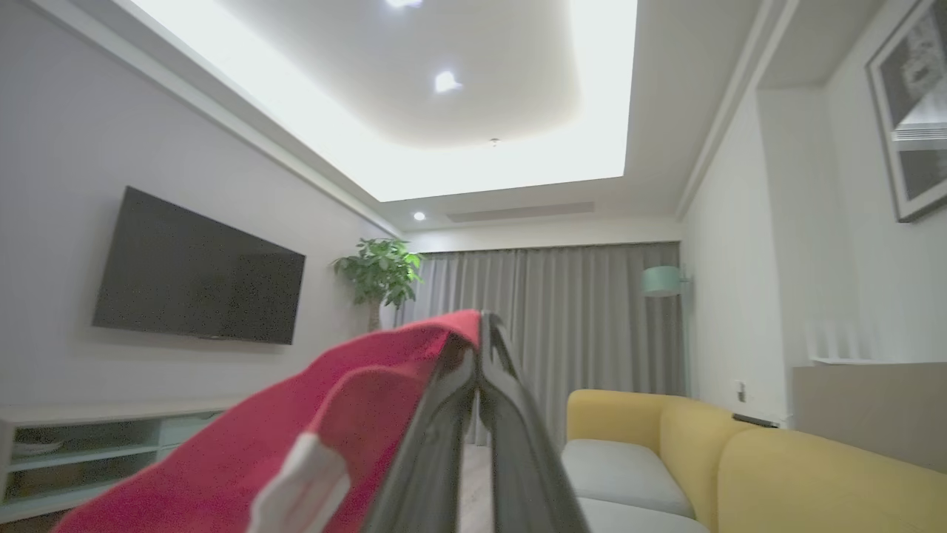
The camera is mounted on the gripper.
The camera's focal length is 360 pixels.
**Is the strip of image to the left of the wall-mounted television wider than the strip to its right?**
no

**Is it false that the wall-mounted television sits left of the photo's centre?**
no

